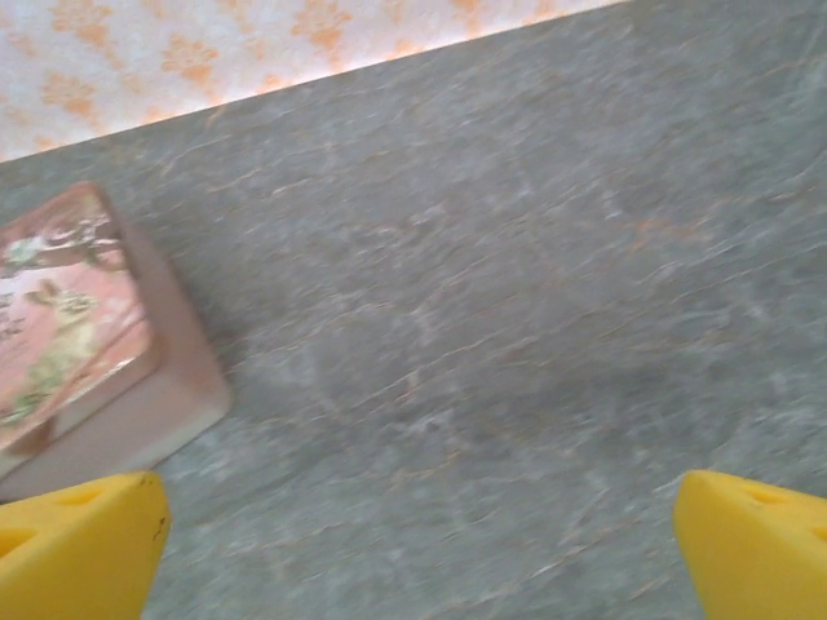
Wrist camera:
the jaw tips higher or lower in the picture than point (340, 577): Higher
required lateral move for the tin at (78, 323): Left
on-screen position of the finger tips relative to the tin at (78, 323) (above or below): Below
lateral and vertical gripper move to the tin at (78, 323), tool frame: 18.3 centimetres left, 5.3 centimetres down
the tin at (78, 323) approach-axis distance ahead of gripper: 16.8 centimetres
